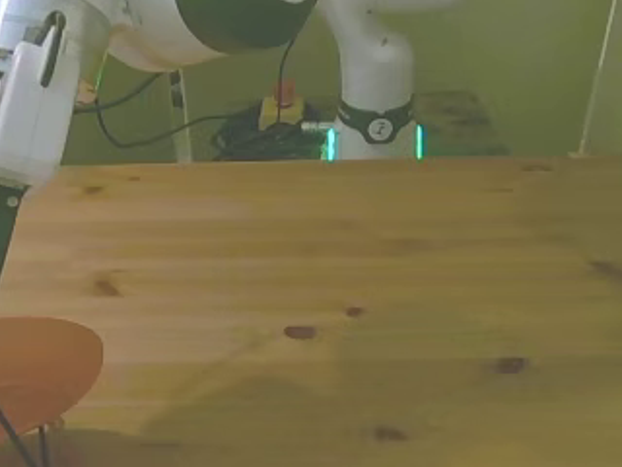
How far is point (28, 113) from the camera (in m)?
0.388
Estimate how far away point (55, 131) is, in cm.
39.3
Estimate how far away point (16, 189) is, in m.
0.453
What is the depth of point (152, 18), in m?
0.514
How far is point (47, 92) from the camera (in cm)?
39.5
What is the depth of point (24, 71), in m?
0.392
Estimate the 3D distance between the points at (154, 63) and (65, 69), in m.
0.162
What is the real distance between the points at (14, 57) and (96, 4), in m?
0.094
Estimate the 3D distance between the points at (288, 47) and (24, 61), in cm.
18.9
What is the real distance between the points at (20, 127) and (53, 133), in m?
0.017
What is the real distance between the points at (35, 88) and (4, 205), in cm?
9.0
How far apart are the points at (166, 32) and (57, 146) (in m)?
0.157
